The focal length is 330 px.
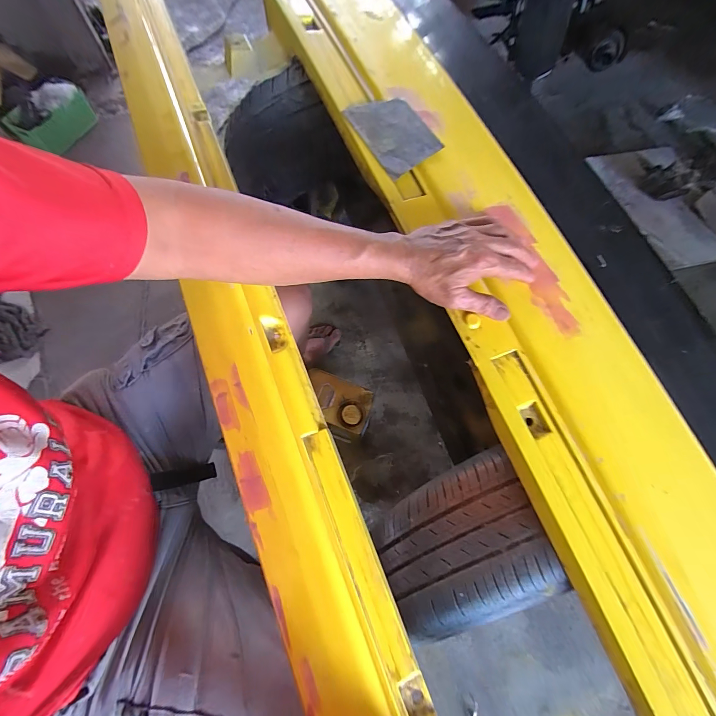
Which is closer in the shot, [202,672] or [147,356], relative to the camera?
[202,672]

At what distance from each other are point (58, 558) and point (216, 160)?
18.80 inches

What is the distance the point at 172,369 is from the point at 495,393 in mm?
430

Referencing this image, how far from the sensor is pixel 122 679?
1.156ft

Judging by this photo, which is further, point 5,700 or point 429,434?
point 429,434

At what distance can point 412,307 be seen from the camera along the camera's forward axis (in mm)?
594

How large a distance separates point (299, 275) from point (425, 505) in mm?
326

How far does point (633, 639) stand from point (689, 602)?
7.2 cm

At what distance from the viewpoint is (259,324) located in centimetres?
37.4

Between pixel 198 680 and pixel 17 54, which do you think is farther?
pixel 17 54

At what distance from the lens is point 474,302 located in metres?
0.378

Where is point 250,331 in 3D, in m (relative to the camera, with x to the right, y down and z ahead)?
(-0.119, -0.029, 0.368)

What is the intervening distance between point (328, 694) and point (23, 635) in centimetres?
23.2

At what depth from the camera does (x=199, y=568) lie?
431 millimetres

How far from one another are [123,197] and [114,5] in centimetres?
59.5

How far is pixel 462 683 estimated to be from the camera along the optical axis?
0.797m

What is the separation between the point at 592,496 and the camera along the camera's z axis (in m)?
0.349

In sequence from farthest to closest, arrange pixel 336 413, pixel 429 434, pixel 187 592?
pixel 429 434
pixel 336 413
pixel 187 592

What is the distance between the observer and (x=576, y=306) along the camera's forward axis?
43.4cm

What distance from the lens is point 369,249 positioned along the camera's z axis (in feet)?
1.155

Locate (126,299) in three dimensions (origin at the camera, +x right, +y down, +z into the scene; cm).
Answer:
(-77.1, -19.6, 111.0)

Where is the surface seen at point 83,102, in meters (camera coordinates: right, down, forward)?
(-1.121, -1.046, 1.364)

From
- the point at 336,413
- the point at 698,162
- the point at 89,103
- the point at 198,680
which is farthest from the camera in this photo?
the point at 698,162
